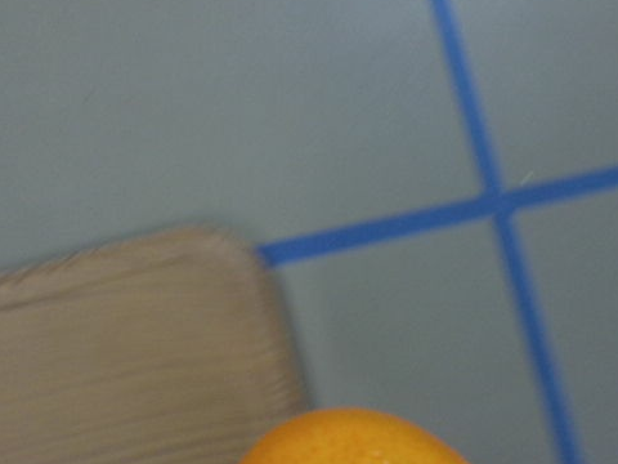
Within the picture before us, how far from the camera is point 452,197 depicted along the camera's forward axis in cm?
26.5

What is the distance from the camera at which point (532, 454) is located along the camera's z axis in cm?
24.2

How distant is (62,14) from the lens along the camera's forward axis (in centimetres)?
26.1

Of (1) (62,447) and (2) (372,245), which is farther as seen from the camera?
(2) (372,245)

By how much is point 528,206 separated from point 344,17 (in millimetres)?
122

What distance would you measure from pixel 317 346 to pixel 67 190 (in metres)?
0.12

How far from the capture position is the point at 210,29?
272mm

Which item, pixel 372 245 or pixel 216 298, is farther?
pixel 372 245

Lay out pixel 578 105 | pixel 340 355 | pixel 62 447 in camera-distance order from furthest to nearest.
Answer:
1. pixel 578 105
2. pixel 340 355
3. pixel 62 447

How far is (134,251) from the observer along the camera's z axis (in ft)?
0.76

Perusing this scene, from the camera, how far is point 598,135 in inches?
11.23

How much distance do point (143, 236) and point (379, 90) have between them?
0.12 m

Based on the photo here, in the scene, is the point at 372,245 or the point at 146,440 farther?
the point at 372,245

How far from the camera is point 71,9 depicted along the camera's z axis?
26.3 centimetres

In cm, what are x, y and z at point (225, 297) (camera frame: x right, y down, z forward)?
(-3.2, 2.5, 22.9)

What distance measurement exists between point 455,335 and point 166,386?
11.8cm

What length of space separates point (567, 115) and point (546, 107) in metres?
0.01

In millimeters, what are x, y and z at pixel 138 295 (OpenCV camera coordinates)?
(-64, 24, 224)

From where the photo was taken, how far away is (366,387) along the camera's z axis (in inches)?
9.34

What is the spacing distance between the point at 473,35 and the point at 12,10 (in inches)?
8.18

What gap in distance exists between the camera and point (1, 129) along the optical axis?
244 mm

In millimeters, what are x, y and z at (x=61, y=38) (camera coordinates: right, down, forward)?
(-106, -83, 258)

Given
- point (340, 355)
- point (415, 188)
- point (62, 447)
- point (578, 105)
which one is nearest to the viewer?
point (62, 447)
